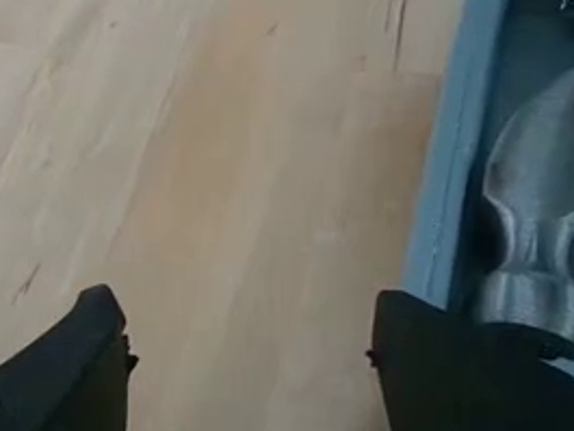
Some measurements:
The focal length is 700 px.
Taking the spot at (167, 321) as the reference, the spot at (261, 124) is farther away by 30 mm.
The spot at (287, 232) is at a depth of 144 mm.
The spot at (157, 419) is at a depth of 123 mm.
